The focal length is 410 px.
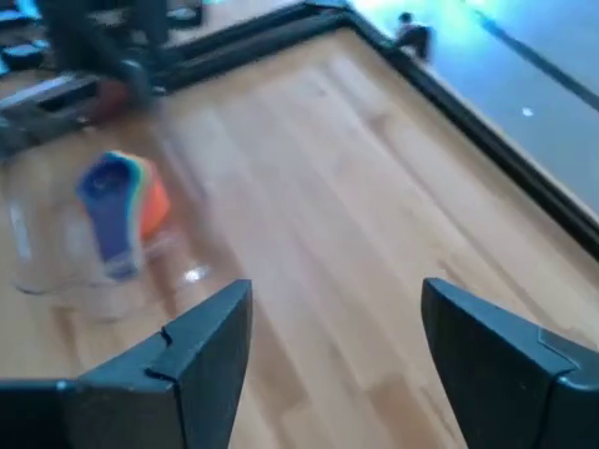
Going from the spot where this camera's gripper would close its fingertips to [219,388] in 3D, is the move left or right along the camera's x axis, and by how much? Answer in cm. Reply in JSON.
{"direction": "left", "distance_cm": 2.7}

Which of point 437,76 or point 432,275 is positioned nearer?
point 432,275

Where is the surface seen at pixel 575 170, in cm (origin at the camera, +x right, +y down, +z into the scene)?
(108.7, -21.4, 156.5)

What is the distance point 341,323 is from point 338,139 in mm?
241

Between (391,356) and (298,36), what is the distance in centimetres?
48.7

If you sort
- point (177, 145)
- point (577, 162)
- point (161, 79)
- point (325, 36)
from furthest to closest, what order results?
1. point (577, 162)
2. point (325, 36)
3. point (161, 79)
4. point (177, 145)

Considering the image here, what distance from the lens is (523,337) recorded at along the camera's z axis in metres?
0.071

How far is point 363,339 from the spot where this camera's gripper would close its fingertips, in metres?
0.292

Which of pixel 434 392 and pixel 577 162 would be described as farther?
pixel 577 162

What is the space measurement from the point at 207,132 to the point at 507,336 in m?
0.511

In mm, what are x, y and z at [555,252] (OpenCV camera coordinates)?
(269, 29, 417)

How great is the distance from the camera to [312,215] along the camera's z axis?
45.9 cm

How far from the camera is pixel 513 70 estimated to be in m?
1.890

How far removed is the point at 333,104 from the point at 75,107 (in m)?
0.354

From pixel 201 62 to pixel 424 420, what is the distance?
0.533 metres

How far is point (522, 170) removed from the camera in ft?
1.513

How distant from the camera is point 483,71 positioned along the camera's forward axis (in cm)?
189.7

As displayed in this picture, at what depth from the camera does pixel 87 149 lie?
0.532m

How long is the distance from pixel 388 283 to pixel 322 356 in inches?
3.92

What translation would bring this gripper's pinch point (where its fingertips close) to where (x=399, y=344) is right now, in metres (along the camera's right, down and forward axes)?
(0.083, 0.094, 0.269)

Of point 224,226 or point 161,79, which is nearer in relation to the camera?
point 224,226

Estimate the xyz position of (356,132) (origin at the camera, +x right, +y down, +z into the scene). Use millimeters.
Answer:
(73, -118, 521)

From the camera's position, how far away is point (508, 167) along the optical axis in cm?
47.2

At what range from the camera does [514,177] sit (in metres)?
0.467

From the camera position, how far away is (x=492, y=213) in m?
0.446

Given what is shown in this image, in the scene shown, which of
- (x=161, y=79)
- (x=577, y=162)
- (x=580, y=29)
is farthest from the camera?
(x=580, y=29)

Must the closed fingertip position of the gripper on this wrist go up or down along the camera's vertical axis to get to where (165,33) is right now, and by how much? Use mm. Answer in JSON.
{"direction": "up", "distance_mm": 192}
